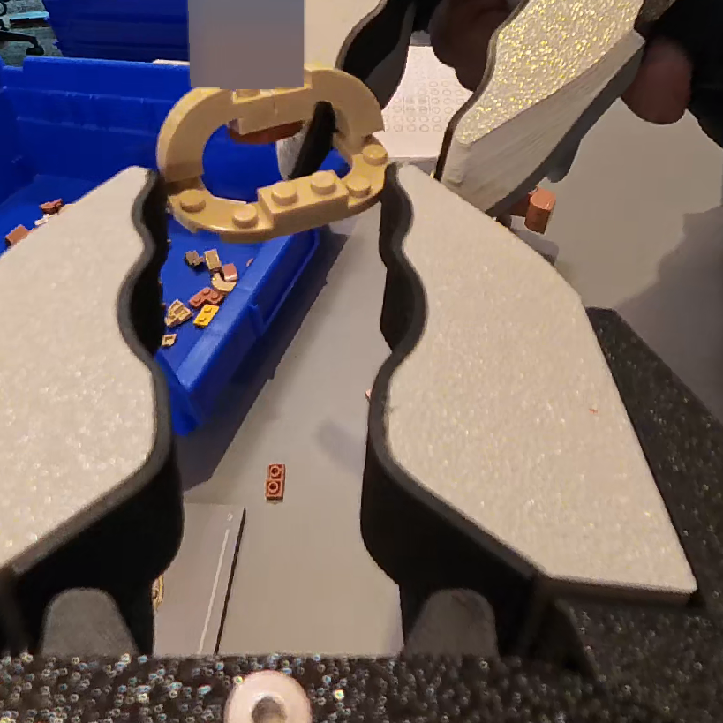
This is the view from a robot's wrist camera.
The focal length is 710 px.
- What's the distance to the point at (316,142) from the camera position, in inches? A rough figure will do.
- about 6 in
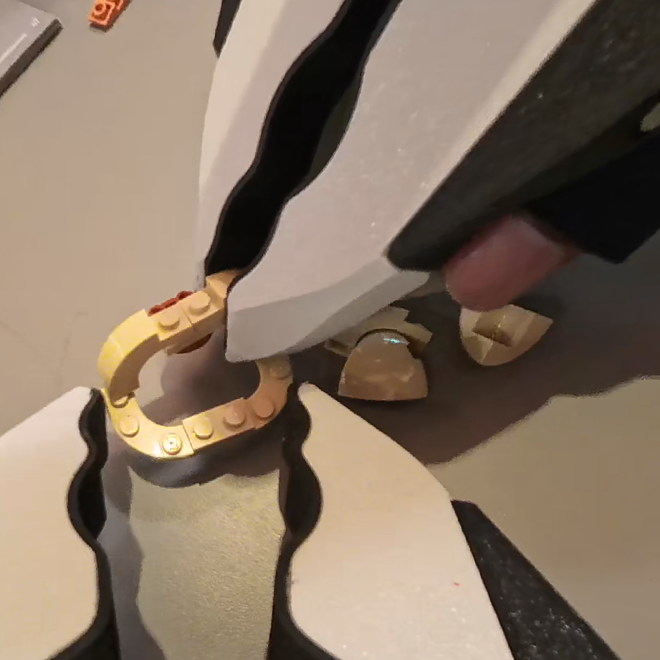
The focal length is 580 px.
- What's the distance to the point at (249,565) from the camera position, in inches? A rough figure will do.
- about 5 in
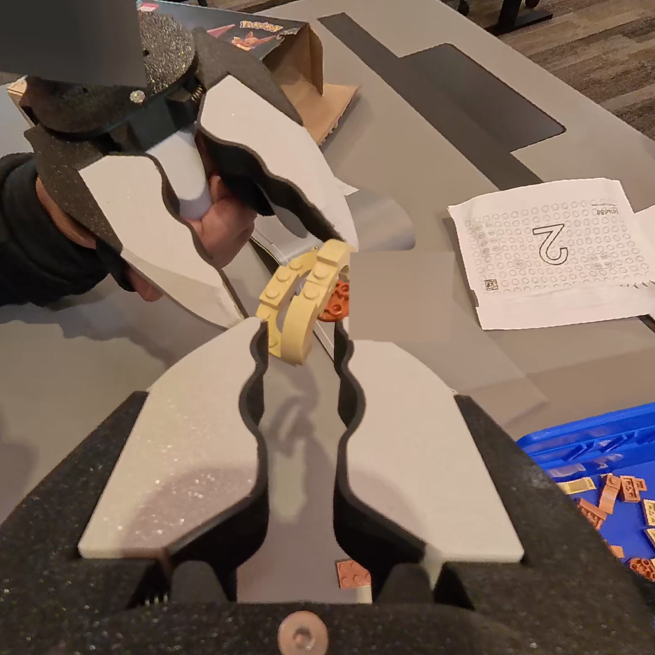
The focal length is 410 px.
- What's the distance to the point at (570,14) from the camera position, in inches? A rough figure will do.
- about 98 in
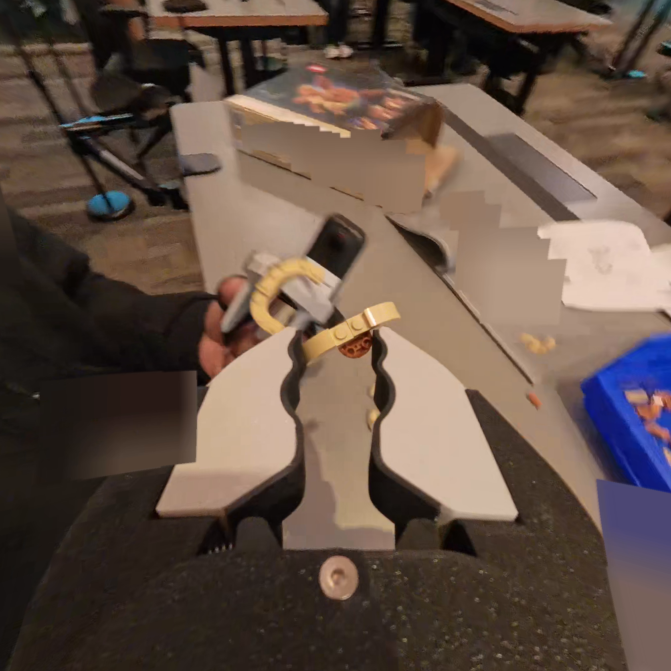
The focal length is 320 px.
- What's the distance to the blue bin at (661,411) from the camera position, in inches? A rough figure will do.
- about 13 in
